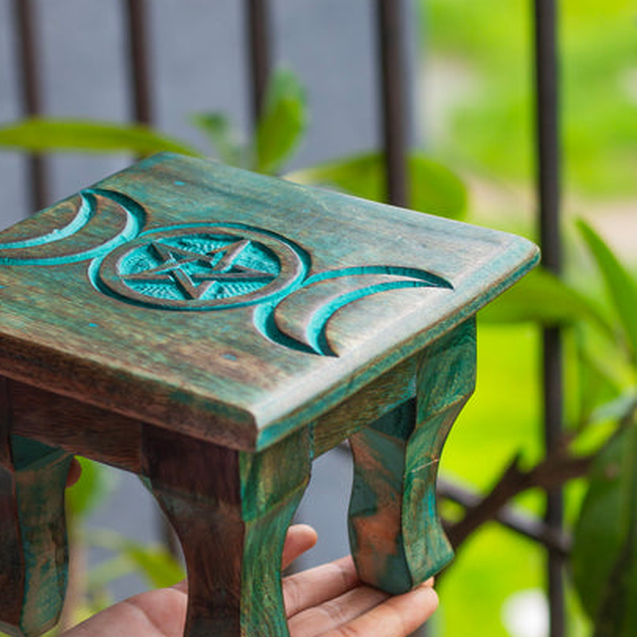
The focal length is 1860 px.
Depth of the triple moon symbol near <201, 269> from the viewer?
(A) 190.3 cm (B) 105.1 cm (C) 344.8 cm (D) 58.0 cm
(D) 58.0 cm
